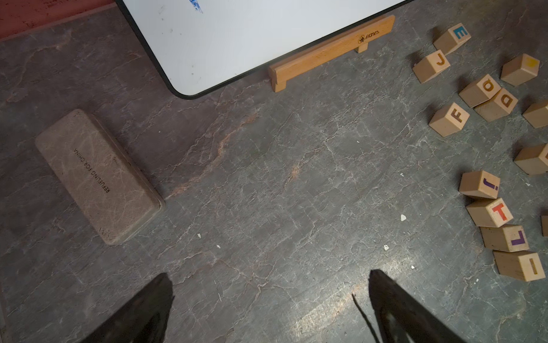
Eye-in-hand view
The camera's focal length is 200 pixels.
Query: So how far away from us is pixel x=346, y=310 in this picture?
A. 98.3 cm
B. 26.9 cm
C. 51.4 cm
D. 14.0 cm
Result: B.
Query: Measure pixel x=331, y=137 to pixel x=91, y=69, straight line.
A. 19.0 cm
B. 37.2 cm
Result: B.
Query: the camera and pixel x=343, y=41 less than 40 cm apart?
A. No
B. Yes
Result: B.
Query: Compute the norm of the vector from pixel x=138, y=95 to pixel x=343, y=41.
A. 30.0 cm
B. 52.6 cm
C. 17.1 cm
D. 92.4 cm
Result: A.
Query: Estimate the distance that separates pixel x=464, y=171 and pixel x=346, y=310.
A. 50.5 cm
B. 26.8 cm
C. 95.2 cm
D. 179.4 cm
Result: B.
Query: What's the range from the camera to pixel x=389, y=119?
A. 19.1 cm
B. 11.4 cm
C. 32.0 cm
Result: C.
